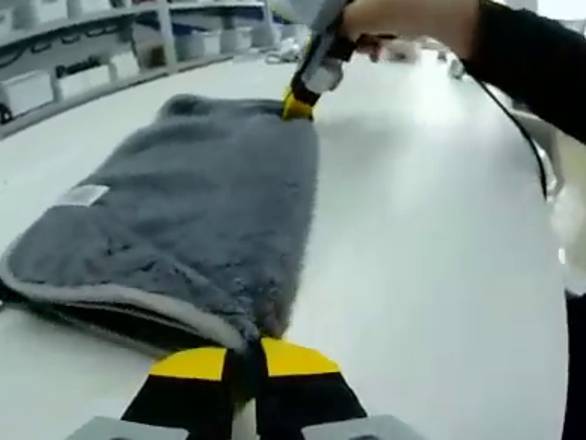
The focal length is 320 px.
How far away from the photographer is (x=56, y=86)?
1755 mm

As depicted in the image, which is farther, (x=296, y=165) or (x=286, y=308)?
(x=296, y=165)

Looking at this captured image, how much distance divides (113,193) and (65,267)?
0.263ft

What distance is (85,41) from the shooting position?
2.039 meters

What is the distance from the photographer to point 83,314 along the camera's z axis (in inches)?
5.10

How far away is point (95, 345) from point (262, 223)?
11.3 centimetres

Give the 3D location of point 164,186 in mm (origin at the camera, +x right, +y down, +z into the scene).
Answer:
(-90, -24, 211)

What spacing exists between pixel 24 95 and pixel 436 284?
8.185 ft

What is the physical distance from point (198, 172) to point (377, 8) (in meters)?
0.220

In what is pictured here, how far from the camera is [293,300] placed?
0.493 ft

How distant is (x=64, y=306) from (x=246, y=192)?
0.133m

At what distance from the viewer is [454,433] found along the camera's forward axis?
3.50 inches

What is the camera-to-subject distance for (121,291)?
0.394 ft

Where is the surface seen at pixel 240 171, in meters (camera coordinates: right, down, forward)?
(-0.039, -0.036, 0.231)

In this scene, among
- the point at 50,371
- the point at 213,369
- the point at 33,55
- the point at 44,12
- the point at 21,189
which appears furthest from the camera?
the point at 33,55

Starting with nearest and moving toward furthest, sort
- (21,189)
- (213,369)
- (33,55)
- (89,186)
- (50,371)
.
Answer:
(213,369), (50,371), (89,186), (21,189), (33,55)

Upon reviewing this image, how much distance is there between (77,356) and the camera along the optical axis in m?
0.119

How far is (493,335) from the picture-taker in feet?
0.406

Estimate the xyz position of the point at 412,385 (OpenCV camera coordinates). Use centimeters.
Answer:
(5.0, 6.6, 11.0)

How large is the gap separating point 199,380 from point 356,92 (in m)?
0.553

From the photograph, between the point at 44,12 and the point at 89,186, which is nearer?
the point at 89,186

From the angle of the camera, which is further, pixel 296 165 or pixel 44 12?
pixel 44 12

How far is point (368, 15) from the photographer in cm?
24.7
